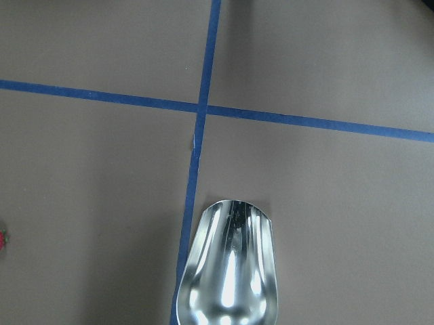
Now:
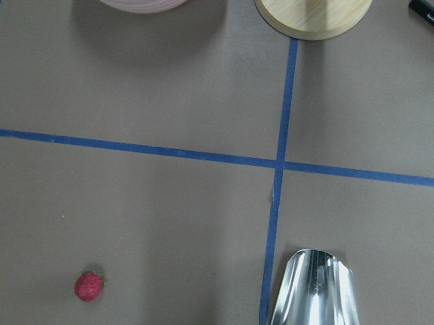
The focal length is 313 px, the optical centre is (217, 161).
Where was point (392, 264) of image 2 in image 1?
[318, 215]
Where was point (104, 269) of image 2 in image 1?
[5, 224]
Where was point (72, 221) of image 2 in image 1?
out of view
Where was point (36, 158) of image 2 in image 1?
out of view
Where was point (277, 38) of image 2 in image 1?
out of view
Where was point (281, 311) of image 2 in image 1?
[194, 266]
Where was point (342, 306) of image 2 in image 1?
[259, 261]
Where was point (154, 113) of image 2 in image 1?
[61, 49]
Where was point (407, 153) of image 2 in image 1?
[338, 97]
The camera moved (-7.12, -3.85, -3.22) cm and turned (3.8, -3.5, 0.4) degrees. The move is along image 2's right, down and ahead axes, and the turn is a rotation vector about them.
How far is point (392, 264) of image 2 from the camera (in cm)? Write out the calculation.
In image 1: (318, 215)
Lens distortion: small
Without the rotation = (318, 215) rotated by (-3.8, 3.5, -0.4) degrees = (342, 237)
Disparity in x = 342 - 392 = -50 px
Pixels from centre = 342 - 217 = 125 px
Depth = (focal length · move right - pixels from centre · move ahead) / disparity = (313 · (-7.12) - 125 · (-3.22)) / (-50) = (-2228.56 - (-402.5)) / (-50) = -1826.06 / (-50) = 36.5 cm
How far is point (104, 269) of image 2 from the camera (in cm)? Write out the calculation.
In image 1: (5, 224)
Lens distortion: small
Without the rotation = (5, 224) rotated by (-3.8, 3.5, -0.4) degrees = (29, 244)
Disparity in x = 29 - 104 = -75 px
Pixels from centre = 29 - 217 = -188 px
Depth = (focal length · move right - pixels from centre · move ahead) / disparity = (313 · (-7.12) - (-188) · (-3.22)) / (-75) = (-2228.56 - 605.36) / (-75) = -2833.92 / (-75) = 37.8 cm
